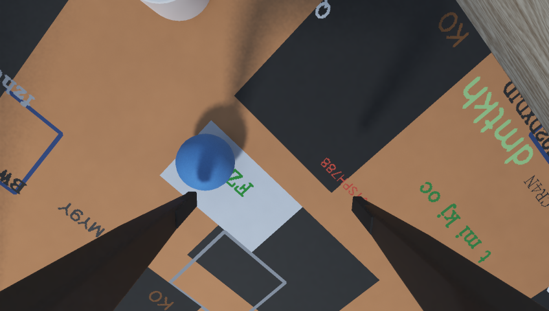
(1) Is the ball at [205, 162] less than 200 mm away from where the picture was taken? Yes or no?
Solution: yes
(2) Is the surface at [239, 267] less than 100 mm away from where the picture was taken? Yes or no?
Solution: no
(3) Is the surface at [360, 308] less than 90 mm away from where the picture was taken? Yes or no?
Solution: no
